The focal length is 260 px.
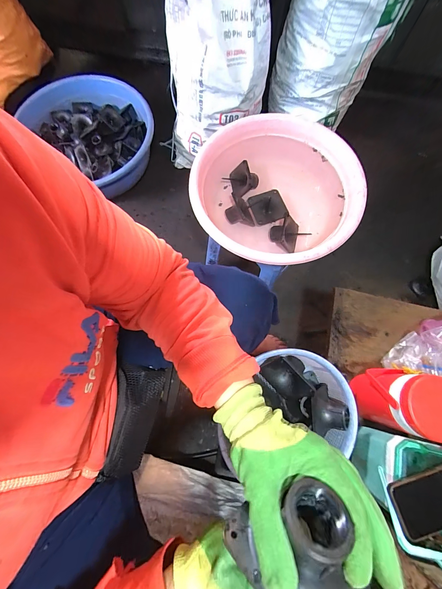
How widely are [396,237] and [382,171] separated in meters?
0.42

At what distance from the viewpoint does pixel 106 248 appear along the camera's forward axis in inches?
8.13

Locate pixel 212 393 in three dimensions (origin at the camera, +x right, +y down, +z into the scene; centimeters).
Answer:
(-0.8, 9.6, 24.7)

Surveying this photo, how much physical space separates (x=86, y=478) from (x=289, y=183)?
76.7 centimetres

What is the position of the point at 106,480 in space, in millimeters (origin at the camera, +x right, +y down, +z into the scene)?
(-162, 263, 360)

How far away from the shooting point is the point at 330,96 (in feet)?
3.62

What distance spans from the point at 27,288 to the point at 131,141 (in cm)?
123.8

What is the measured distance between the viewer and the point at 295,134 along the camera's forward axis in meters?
0.70

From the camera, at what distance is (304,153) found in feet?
2.34

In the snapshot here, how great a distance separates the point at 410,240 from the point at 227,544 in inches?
64.29

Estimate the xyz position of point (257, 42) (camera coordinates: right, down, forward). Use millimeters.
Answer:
(135, -930, 942)

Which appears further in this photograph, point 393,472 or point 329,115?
point 329,115

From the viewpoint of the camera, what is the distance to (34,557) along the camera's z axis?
276 millimetres

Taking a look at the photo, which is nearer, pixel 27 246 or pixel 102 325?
pixel 27 246

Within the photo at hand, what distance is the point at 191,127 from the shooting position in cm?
114.8

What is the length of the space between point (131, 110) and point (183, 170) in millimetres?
372

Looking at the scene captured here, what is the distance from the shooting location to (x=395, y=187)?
1451 mm

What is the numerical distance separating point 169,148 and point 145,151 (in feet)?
1.02

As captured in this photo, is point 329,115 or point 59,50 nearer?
point 329,115

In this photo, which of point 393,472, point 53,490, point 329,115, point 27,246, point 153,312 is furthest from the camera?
point 329,115

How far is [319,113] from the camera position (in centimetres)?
117.4

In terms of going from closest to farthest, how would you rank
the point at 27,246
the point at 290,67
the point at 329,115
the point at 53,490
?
the point at 27,246 < the point at 53,490 < the point at 290,67 < the point at 329,115

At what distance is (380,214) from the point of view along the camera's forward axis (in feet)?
4.96
